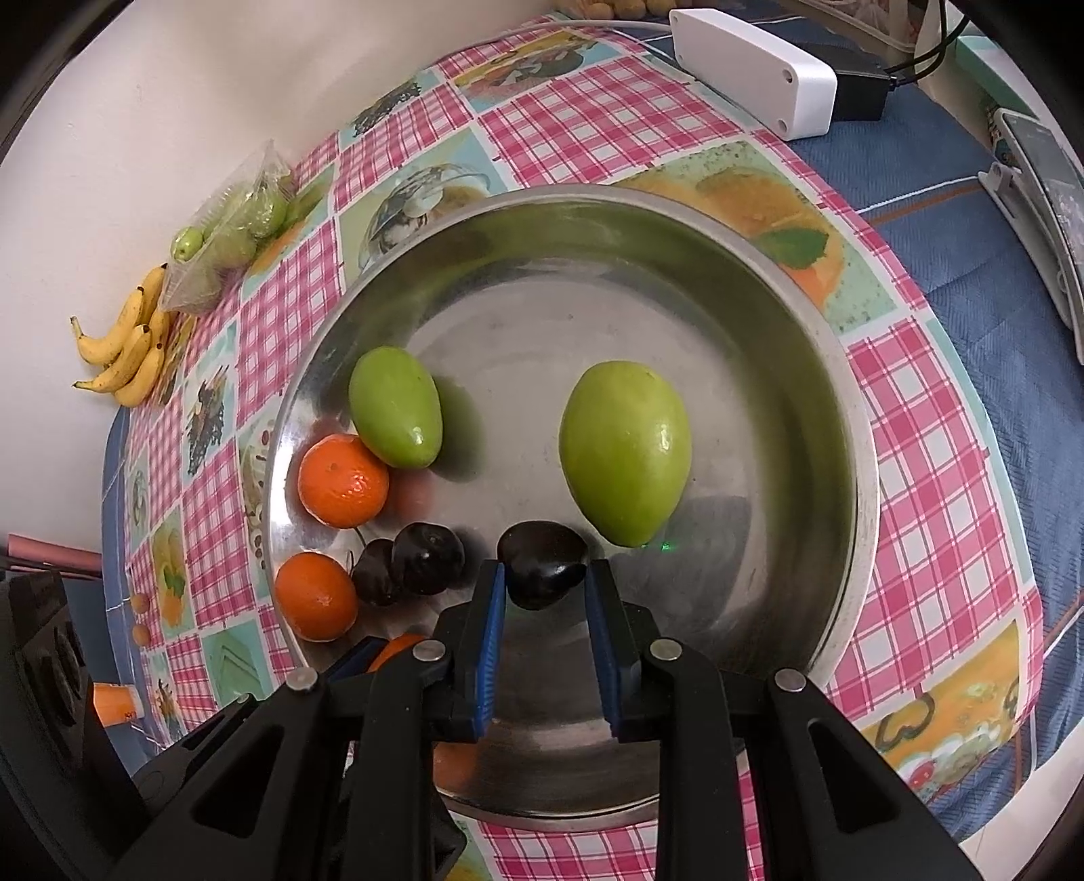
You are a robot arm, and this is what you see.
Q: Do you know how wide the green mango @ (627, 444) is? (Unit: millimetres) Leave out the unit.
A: 38
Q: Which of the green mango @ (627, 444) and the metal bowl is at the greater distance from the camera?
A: metal bowl
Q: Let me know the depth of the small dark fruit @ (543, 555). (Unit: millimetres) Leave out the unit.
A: 121
